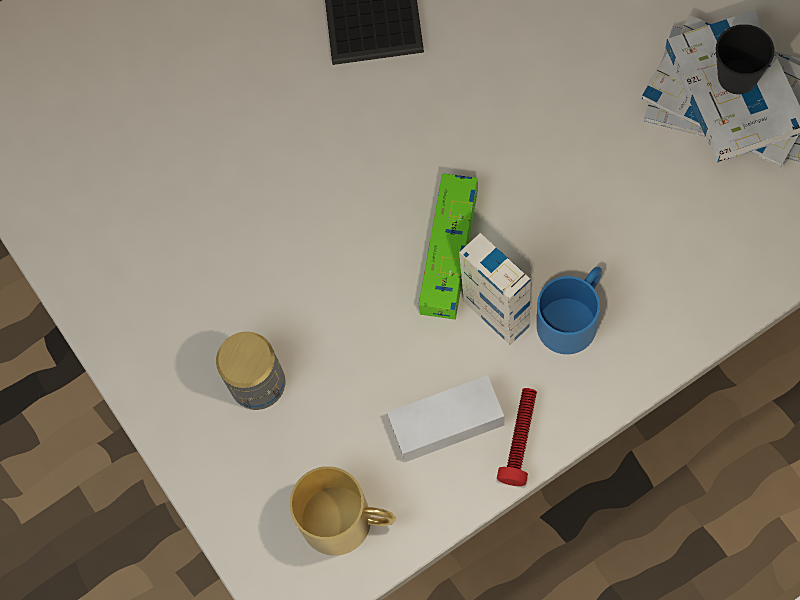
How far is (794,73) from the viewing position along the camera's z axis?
2.20 metres

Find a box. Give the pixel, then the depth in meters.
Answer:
(448, 246), 2.128 meters

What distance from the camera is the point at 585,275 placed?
214.3 cm

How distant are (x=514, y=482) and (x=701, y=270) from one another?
1.260 feet

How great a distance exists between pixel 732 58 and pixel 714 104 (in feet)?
0.23

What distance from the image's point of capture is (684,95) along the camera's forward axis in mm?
2198

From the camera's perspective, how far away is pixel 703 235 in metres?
2.15

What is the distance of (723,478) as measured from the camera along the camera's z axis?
9.008 ft

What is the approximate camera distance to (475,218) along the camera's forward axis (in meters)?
2.18

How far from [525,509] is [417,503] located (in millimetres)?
729

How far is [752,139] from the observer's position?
7.029 ft

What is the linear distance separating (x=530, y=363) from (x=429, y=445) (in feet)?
0.59

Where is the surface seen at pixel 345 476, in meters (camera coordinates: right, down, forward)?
(-0.067, 0.218, 1.990)

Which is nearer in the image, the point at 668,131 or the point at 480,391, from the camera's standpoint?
the point at 480,391

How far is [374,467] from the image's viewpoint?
2.08 metres

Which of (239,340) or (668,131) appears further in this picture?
(668,131)

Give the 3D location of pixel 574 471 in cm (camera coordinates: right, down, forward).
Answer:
(29.9, 29.4, 276.8)

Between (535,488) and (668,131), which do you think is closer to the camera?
(535,488)

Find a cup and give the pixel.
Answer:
[742,57]
